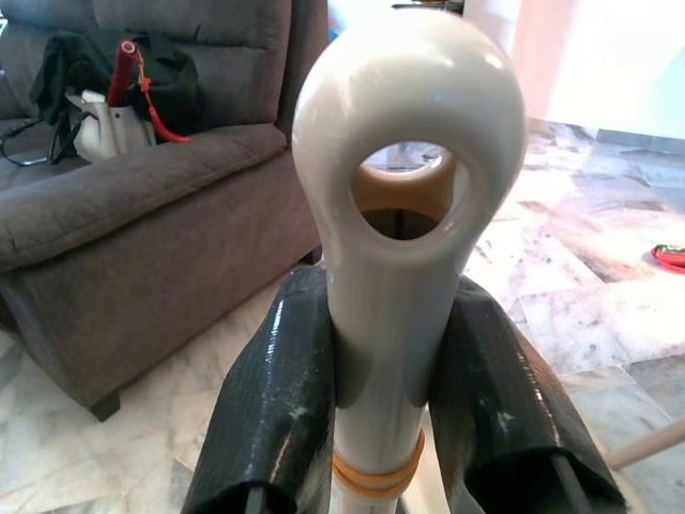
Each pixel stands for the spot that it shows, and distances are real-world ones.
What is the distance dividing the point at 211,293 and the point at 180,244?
17.7 centimetres

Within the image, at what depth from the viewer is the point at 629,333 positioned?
1.200 metres

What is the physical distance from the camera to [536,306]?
51.33 inches

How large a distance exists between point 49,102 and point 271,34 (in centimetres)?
58.1

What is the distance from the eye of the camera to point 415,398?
0.277 feet

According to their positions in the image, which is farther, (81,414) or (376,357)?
(81,414)

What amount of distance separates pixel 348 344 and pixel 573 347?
126.4 cm

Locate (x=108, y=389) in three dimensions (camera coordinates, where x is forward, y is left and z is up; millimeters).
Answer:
(932, 508, -287)

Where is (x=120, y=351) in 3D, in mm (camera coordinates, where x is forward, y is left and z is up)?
(900, 466, -200)

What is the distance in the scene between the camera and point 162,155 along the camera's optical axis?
2.954 ft

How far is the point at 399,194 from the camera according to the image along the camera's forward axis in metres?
0.071

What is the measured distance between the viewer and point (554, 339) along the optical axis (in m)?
1.184

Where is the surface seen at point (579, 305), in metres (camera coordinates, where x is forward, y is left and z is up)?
(1.306, -0.700, -0.152)

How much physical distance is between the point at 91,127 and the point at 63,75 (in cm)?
14.9

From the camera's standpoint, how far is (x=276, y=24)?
0.996 m

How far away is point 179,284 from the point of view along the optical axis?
95.0 cm

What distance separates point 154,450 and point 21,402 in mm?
390

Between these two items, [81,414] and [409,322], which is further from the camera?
[81,414]

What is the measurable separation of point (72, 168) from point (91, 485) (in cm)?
72.1

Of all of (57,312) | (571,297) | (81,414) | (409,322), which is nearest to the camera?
(409,322)

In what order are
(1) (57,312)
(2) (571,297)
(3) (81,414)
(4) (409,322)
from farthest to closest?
(2) (571,297) > (3) (81,414) > (1) (57,312) > (4) (409,322)

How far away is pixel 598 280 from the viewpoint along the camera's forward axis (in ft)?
4.621

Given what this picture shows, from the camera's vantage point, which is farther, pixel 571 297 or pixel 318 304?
pixel 571 297
